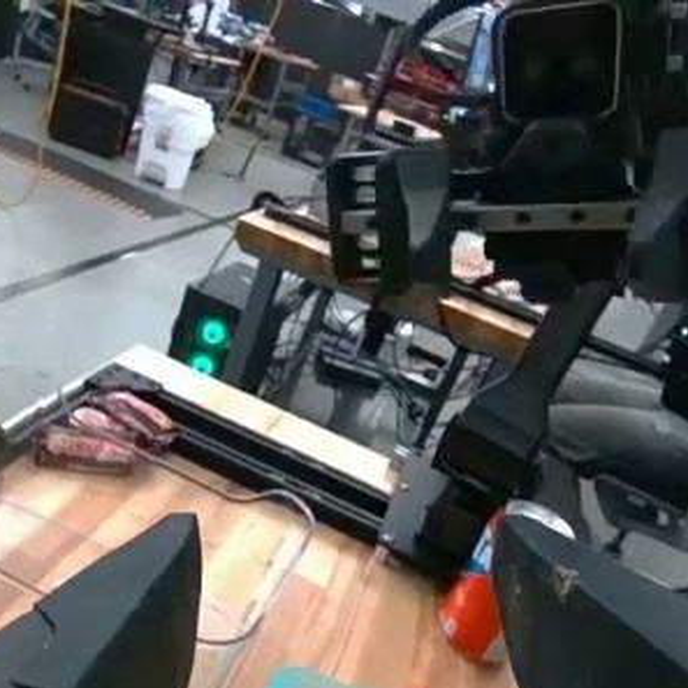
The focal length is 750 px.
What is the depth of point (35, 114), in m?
5.600
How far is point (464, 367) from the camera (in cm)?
278.0
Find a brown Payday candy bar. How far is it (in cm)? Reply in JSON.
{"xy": [68, 450], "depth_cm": 63.8}
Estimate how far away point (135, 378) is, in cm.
78.6
